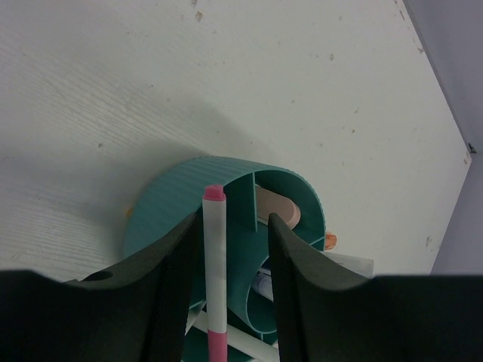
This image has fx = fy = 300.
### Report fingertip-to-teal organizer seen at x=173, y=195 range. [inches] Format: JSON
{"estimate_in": 2.5}

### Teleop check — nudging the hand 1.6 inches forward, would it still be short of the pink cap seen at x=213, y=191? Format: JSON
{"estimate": false}

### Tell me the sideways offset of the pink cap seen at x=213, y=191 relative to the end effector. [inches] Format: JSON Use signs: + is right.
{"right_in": -0.4}

